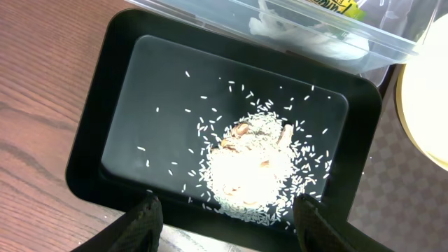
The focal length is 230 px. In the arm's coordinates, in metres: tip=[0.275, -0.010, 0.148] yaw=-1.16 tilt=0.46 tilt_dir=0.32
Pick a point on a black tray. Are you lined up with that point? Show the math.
Black tray: pixel (156, 47)
Going straight down, the gripper lands at: (218, 158)
Error right in the picture: about -0.069 m
Error up in the picture: about 0.120 m
Picture right, in the arm's axes = (cos(yaw), sin(yaw)) = (cos(-1.16), sin(-1.16)) = (0.399, -0.917)
Picture up, in the arm's axes = (-sin(yaw), cos(yaw)) = (0.917, 0.399)
Move = error right * picture right + error up * picture up = -0.069 * (0.399, -0.917) + 0.120 * (0.917, 0.399) = (0.083, 0.111) m
Goal = tip + move = (0.275, -0.010) + (0.083, 0.111) = (0.358, 0.101) m
Distance to move = sqrt(0.083^2 + 0.111^2) = 0.139 m
Lined up (within 0.02 m)? 0.139 >= 0.02, so no
